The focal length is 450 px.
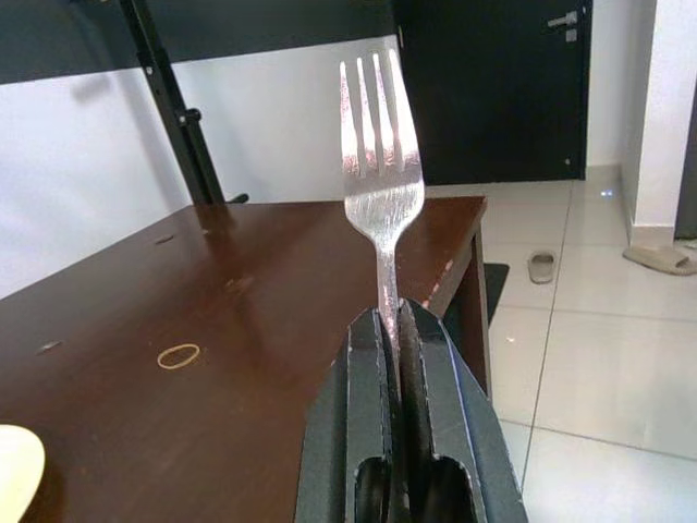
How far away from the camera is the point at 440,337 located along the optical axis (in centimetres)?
8.4

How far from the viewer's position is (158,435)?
0.339 meters

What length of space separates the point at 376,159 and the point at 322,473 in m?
0.091

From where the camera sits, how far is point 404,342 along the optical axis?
8.9 centimetres

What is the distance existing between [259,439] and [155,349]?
0.200 meters

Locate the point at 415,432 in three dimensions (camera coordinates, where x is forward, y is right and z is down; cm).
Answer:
(7.4, 1.1, 2.9)

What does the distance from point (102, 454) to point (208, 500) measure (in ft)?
0.378

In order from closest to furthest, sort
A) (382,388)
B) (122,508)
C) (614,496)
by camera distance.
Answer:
(382,388)
(122,508)
(614,496)

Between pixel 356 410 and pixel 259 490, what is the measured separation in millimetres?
242

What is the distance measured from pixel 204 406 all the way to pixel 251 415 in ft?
0.156

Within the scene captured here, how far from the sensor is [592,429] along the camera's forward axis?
3.133 ft

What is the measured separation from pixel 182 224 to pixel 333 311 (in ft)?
1.747

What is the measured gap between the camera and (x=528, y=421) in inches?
39.61

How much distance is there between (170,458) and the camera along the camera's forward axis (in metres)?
0.314

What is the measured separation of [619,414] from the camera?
976 millimetres

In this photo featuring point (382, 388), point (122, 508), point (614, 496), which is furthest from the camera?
point (614, 496)

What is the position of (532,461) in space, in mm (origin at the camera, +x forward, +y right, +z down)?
(919, 376, 425)

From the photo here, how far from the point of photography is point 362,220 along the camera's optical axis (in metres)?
0.125

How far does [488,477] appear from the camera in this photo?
66mm

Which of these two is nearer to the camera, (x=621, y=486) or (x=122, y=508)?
(x=122, y=508)

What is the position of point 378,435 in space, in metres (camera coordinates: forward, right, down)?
(0.067, 0.004, 0.027)

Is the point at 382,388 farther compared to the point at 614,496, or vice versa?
the point at 614,496
